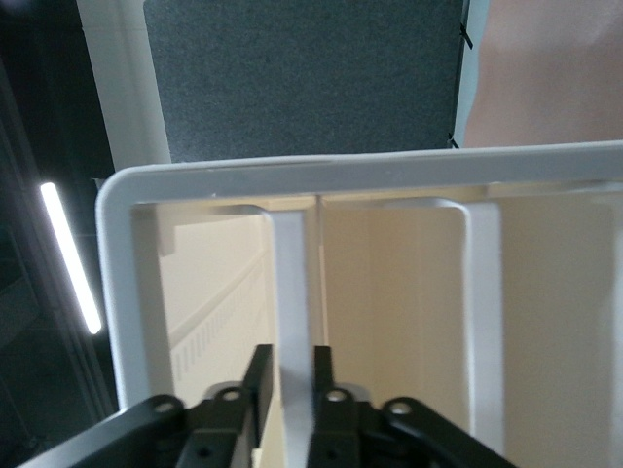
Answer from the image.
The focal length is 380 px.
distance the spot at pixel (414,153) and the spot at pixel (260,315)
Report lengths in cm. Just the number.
22.9
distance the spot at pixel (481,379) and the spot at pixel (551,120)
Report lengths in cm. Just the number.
30.6
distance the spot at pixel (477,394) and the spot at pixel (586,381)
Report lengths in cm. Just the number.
7.8
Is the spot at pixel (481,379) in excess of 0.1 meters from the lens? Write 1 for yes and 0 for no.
1
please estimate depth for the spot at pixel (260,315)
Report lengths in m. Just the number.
0.322
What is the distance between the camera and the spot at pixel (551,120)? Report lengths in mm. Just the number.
348
